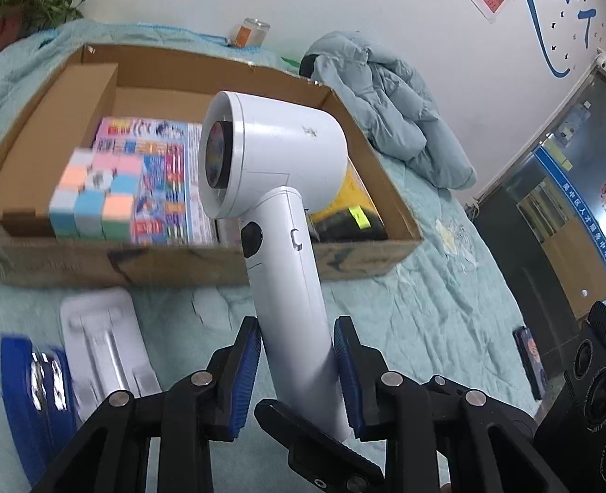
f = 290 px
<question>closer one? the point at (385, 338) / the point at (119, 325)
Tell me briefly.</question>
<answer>The point at (119, 325), by the look of it.</answer>
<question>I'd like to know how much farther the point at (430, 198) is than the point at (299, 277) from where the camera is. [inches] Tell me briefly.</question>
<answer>Approximately 19.6 in.</answer>
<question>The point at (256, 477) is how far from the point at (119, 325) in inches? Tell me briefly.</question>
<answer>6.3 in or so.</answer>
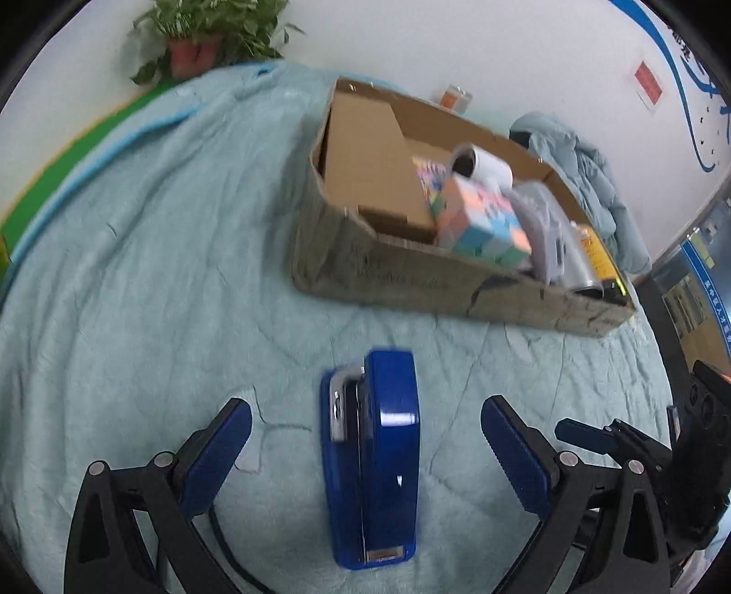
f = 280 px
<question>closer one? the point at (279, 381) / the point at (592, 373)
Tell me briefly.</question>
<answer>The point at (279, 381), by the look of it.</answer>
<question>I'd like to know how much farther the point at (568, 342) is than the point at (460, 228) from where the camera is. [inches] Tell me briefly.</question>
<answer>Approximately 4.9 in.</answer>
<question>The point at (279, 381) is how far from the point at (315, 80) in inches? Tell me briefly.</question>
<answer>29.9 in or so.</answer>
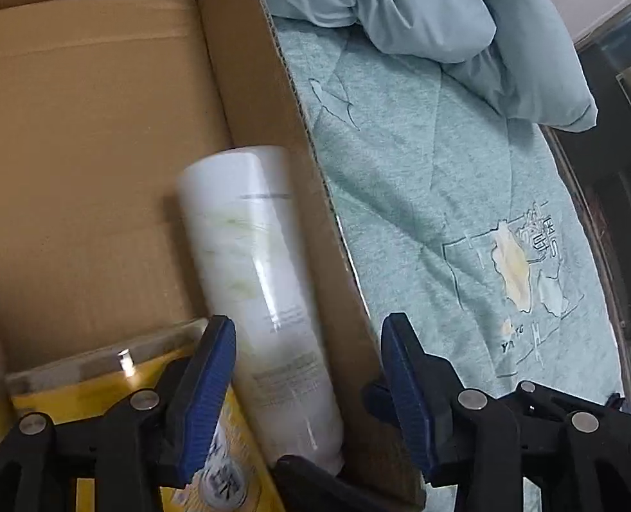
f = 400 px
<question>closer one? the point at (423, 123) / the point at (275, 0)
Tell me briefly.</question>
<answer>The point at (275, 0), by the look of it.</answer>
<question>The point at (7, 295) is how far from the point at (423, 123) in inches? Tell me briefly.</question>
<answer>13.5 in or so.</answer>
